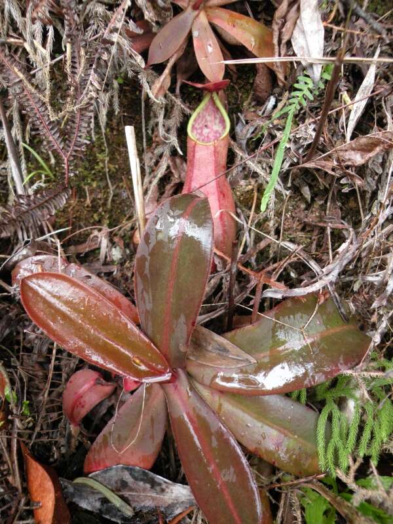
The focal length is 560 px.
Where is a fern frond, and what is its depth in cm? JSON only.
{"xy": [289, 111], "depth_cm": 40.5}
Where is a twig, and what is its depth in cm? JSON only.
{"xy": [136, 178], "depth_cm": 41.0}
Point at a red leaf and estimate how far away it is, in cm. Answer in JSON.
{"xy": [289, 350], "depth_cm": 38.0}
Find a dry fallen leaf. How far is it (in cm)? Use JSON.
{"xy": [361, 95], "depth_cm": 41.1}
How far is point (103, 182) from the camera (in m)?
0.457
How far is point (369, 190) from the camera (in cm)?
42.4
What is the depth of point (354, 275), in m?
0.420
